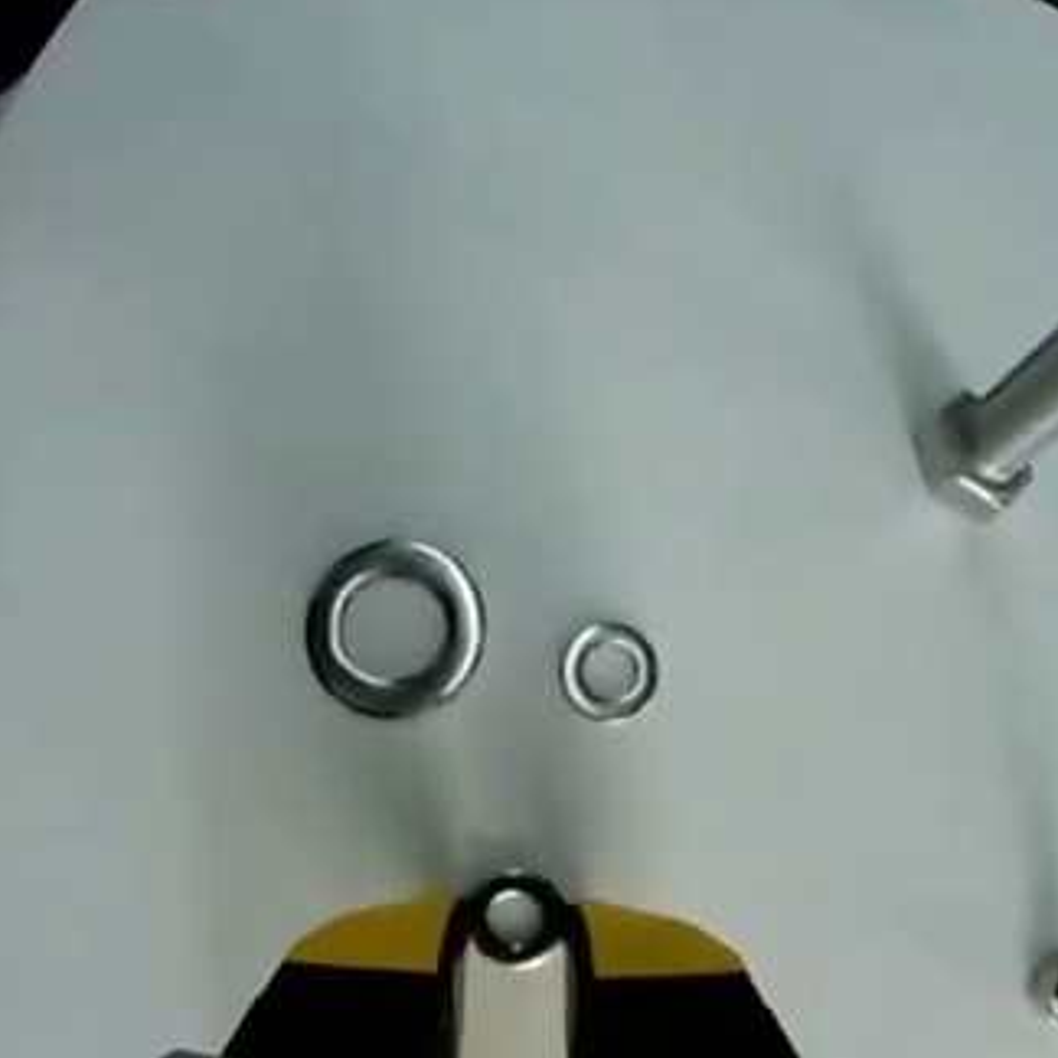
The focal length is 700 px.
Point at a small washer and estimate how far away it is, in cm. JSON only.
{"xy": [605, 638], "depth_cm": 13.2}
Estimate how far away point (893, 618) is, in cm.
13.3
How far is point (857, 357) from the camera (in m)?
0.150
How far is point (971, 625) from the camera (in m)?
0.132
